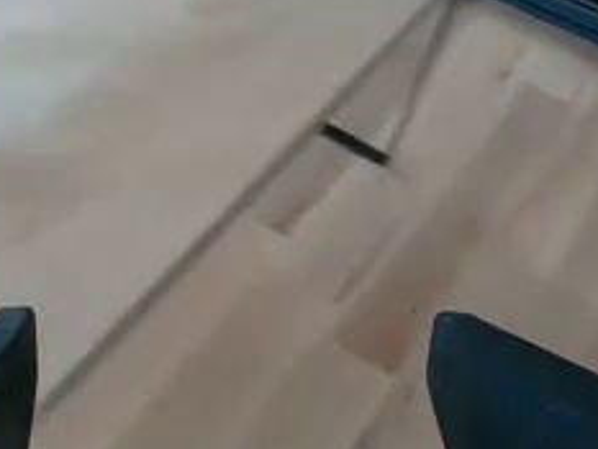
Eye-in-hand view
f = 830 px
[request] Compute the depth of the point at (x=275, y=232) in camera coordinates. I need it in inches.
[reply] About 19.1 inches from the camera.
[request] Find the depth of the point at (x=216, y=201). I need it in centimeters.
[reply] Depth: 28.9 centimeters.
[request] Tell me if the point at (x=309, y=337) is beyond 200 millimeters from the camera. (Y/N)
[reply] Y
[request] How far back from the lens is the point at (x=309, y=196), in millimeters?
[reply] Estimated at 509 millimeters.
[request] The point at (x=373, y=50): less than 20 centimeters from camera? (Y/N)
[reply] N
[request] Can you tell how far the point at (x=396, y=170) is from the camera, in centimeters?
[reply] The depth is 54.1 centimeters.
